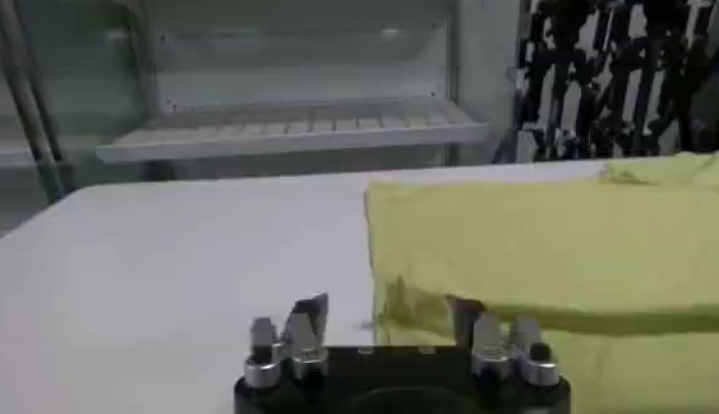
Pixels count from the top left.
From where this photo was taken, how far away is the spot at pixel 416,50?
(A) 125.4 centimetres (B) 80.0 centimetres (C) 51.1 centimetres
Answer: (A) 125.4 centimetres
How far is the spot at pixel 517,169 from the spot at pixel 644,247?
(A) 2.8 centimetres (B) 5.4 centimetres (C) 20.4 centimetres (D) 10.5 centimetres
Answer: (C) 20.4 centimetres
The spot at pixel 666,133 is how far from the spot at pixel 350,49?
(A) 46.9 centimetres (B) 32.1 centimetres (C) 68.5 centimetres (D) 100.2 centimetres
Answer: (D) 100.2 centimetres
Can you estimate how far the spot at pixel 416,50 is from the spot at pixel 479,286?
(A) 109.1 centimetres (B) 57.0 centimetres (C) 208.7 centimetres
Answer: (A) 109.1 centimetres
What's the distance to the spot at pixel 644,247 from the camera position?
(A) 66.8 centimetres (B) 34.1 centimetres
Answer: (B) 34.1 centimetres
depth from camera for the spot at pixel 125,196
(A) 27.4 centimetres (B) 49.5 centimetres (C) 15.1 centimetres
Answer: (B) 49.5 centimetres
How far does the camera sit from the spot at pixel 666,133?
(A) 128.0 centimetres (B) 70.6 centimetres (C) 38.9 centimetres
Answer: (A) 128.0 centimetres
